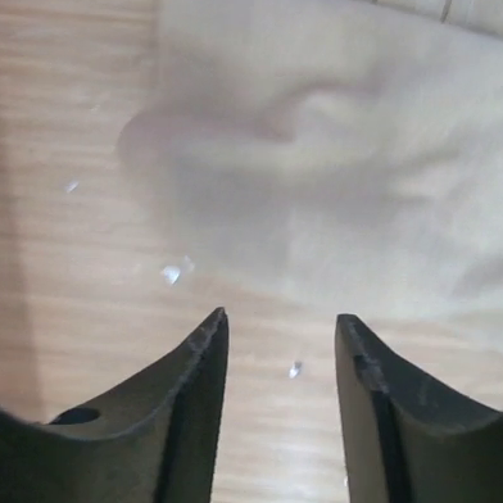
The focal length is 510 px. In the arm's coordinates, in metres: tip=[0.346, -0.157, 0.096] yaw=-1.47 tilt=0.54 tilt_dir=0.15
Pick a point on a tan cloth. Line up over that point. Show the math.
Tan cloth: at (365, 158)
Going straight down, the gripper lands at: (292, 238)
Offset right in the picture ~ 0.031 m
Offset up in the picture ~ 0.037 m
Picture right, in the arm's axes = (cos(yaw), sin(yaw)) = (cos(-1.47), sin(-1.47)) = (0.101, -0.995)
Picture up, in the arm's axes = (-sin(yaw), cos(yaw)) = (0.995, 0.101)
Move = offset right * picture right + offset up * picture up = 0.031 * (0.101, -0.995) + 0.037 * (0.995, 0.101) = (0.040, -0.027) m
New position = tip + move = (0.346, -0.157) + (0.040, -0.027) = (0.386, -0.184) m
Length of the move = sqrt(0.040**2 + (-0.027)**2) = 0.048 m
Lined up to begin with (within 0.02 m)? 0.048 >= 0.02, so no
